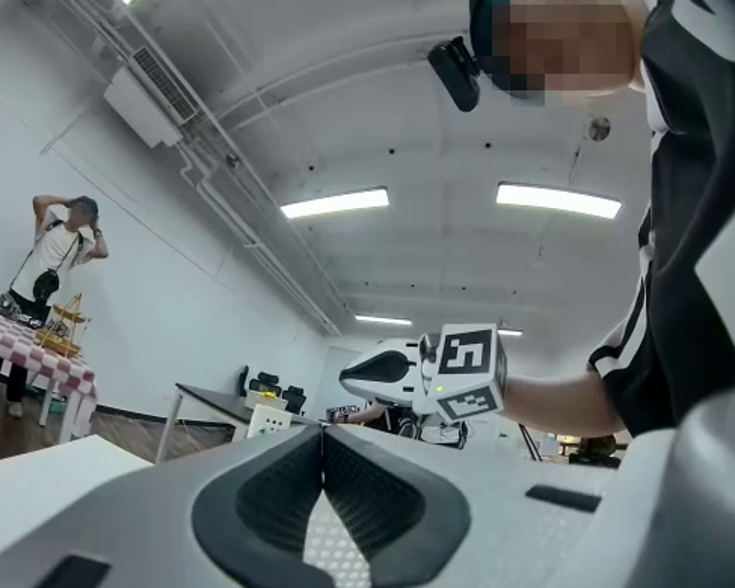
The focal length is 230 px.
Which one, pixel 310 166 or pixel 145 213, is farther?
pixel 310 166

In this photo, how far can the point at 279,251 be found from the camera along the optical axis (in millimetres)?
3937

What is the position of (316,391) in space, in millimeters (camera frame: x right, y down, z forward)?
(-1295, 2561, 5514)

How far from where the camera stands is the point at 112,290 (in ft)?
4.888

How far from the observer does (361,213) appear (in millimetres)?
3517

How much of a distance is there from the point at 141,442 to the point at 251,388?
1.809m

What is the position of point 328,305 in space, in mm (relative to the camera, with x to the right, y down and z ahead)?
(-1007, 286, 5812)

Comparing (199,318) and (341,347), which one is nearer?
(199,318)

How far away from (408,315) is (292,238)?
11.379 feet

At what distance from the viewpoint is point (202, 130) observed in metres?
1.891

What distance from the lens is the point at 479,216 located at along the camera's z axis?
3.135 meters

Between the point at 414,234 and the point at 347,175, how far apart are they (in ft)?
4.699

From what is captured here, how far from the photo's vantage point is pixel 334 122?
2.263 meters

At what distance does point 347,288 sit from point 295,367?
7.595 ft

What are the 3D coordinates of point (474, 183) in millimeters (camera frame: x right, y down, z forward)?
(1358, -1379, 2688)

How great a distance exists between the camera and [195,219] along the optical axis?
8.097ft

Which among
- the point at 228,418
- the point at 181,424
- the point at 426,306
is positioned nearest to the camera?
the point at 228,418

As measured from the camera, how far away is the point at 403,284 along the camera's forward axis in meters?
5.132

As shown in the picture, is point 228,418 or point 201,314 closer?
point 228,418

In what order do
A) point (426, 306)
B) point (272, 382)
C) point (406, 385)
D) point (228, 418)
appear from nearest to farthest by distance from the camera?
point (406, 385) < point (228, 418) < point (272, 382) < point (426, 306)

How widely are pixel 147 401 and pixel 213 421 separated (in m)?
1.112

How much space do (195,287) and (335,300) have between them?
3670 mm

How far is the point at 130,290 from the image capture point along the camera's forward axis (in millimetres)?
1692
